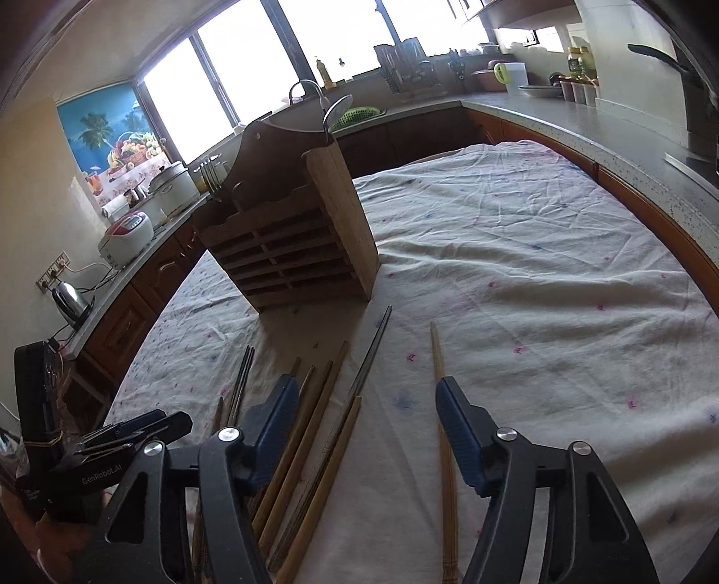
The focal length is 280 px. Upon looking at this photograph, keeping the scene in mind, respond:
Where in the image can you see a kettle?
(70,299)

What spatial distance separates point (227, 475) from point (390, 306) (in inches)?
7.54

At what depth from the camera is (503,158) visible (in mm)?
381

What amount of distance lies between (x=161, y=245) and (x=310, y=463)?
4.300ft

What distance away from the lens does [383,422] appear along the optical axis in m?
0.16

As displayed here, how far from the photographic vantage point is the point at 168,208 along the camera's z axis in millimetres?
1281

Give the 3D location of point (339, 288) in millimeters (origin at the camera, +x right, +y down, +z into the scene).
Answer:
(-23, -18, 249)

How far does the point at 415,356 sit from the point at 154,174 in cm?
243.3

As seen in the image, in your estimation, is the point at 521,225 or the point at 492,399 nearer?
the point at 492,399

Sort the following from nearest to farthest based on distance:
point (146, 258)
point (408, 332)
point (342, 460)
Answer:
point (342, 460), point (408, 332), point (146, 258)

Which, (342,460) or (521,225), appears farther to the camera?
(521,225)

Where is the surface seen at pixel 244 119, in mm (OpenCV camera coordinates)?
(-911, -1425, 1591)

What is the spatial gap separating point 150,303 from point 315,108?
1.43 metres

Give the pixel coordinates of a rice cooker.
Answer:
(126, 234)

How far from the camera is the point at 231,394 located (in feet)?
0.74

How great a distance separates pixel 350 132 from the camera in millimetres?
1057

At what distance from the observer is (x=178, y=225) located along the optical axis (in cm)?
111.2

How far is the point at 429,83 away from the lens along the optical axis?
1.10m

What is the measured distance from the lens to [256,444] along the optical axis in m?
0.07
